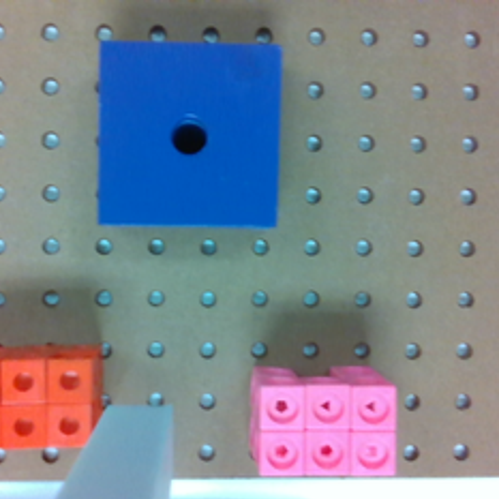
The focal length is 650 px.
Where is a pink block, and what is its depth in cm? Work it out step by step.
Position in the image: (373, 448)
Endpoints: (352, 454), (395, 454)
Size in pixels = 395 - 352 = 43 px
True size: about 1.9 cm
Depth = focal length * true size / size in pixels = 650 * 1.9 / 43 = 28.7 cm
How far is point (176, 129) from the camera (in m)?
0.29
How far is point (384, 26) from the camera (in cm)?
32.0
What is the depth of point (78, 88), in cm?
31.5
